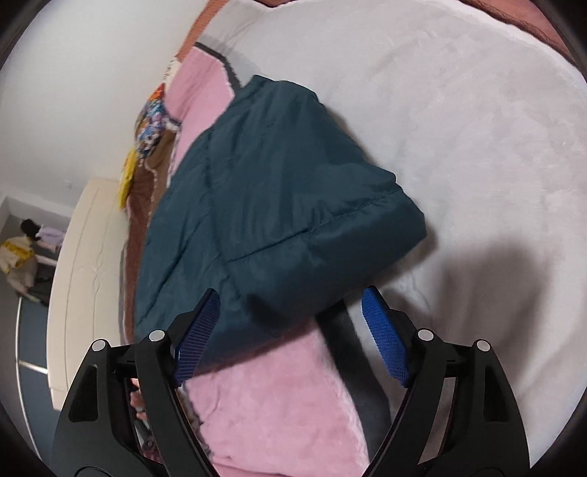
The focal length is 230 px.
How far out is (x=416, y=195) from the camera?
5.37 inches

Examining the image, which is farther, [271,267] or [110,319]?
[110,319]

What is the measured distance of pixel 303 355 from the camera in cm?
18.9

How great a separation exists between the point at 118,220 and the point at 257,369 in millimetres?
1619

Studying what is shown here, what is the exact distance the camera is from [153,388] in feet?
0.14

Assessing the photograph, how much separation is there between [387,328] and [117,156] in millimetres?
1910

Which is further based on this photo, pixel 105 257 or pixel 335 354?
pixel 105 257

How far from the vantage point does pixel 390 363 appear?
7.1 centimetres

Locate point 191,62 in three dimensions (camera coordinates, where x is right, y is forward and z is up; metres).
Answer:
(-0.473, 0.746, 0.821)

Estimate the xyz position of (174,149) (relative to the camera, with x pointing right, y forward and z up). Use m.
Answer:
(-0.476, 0.779, 0.353)

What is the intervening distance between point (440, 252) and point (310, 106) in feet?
0.47

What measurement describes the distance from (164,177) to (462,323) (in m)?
0.99

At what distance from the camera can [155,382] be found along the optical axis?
0.151ft

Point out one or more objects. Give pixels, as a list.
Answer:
- bed (476,128)

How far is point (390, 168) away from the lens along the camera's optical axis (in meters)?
0.15

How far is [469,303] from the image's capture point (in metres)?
0.10

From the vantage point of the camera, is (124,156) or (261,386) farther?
(124,156)

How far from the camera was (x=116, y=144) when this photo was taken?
1.17 m
